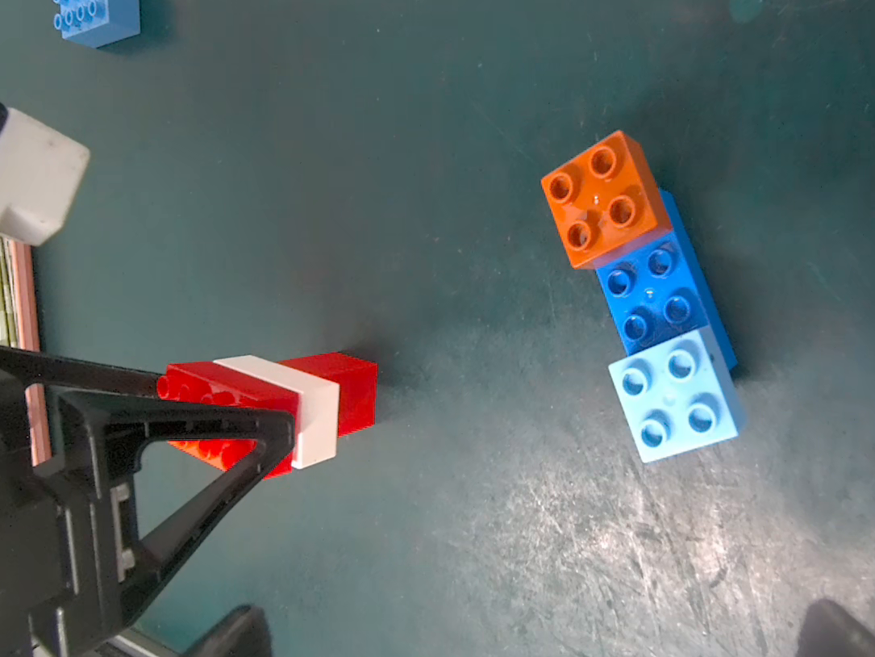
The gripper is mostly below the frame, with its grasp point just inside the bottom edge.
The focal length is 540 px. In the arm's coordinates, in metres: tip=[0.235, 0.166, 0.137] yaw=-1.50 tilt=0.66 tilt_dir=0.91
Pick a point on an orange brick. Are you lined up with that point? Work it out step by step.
Orange brick: pixel (603, 200)
Spot straight below the gripper: (688, 463)
Gap right in the image ≈ -0.020 m
Gap up in the image ≈ 0.088 m
Image right, in the arm's axes = (cos(yaw), sin(yaw)) = (cos(-1.50), sin(-1.50)) = (0.071, -0.997)
Image up, in the arm's axes = (-sin(yaw), cos(yaw)) = (0.997, 0.071)
Move = gap right × image right + gap up × image up = -0.020 × (0.071, -0.997) + 0.088 × (0.997, 0.071) = (0.086, 0.026) m
Target = tip + move = (0.235, 0.166) + (0.086, 0.026) = (0.321, 0.192) m
Length of the move = √(0.086² + 0.026²) = 0.090 m
Lined up (within 0.02 m)? 0.090 ≥ 0.02, so no
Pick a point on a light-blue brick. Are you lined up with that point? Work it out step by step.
Light-blue brick: pixel (673, 394)
Spot straight below the gripper: (688, 463)
Gap right in the image ≈ 0.004 m
Gap up in the image ≈ 0.030 m
Image right, in the arm's axes = (cos(yaw), sin(yaw)) = (cos(-1.50), sin(-1.50)) = (0.071, -0.997)
Image up, in the arm's axes = (-sin(yaw), cos(yaw)) = (0.997, 0.071)
Move = gap right × image right + gap up × image up = 0.004 × (0.071, -0.997) + 0.030 × (0.997, 0.071) = (0.030, -0.002) m
Target = tip + move = (0.235, 0.166) + (0.030, -0.002) = (0.265, 0.164) m
Length of the move = √(0.030² + (-0.002)²) = 0.030 m
Lined up (within 0.02 m)? 0.030 ≥ 0.02, so no
